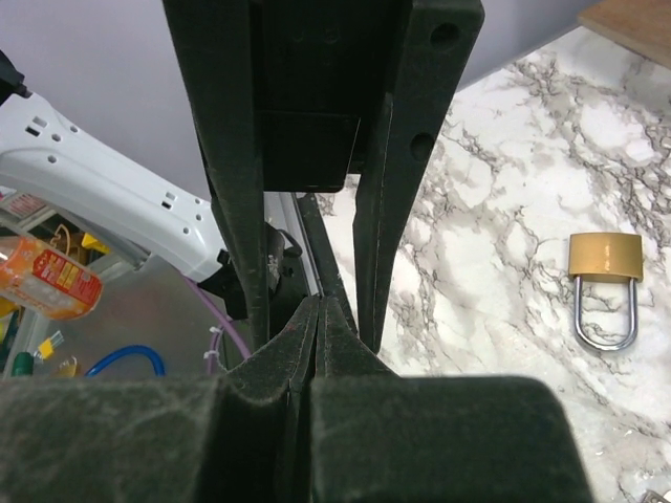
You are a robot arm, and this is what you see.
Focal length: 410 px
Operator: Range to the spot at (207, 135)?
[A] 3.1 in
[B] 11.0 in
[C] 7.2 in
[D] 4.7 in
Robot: D
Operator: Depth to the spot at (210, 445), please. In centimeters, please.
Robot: 3.2 cm
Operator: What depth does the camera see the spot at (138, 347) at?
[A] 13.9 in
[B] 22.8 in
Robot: B
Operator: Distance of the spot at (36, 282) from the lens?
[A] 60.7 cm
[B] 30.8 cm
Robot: A
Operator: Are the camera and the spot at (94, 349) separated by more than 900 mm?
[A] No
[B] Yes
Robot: A
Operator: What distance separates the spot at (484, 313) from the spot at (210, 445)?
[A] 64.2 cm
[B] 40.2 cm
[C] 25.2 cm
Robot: B
